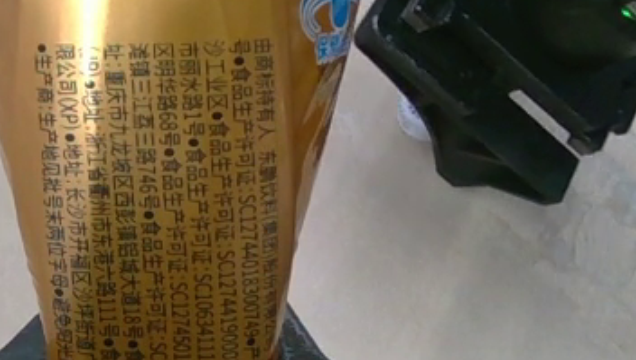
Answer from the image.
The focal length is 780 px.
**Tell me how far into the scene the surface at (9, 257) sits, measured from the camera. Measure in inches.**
Roughly 14 inches.

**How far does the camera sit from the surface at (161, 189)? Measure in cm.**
Roughly 8 centimeters.

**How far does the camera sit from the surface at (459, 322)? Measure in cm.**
Roughly 36 centimeters.

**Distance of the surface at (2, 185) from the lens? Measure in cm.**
Roughly 37 centimeters.

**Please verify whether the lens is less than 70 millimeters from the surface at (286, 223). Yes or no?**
No.

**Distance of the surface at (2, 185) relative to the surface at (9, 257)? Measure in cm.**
Roughly 4 centimeters.

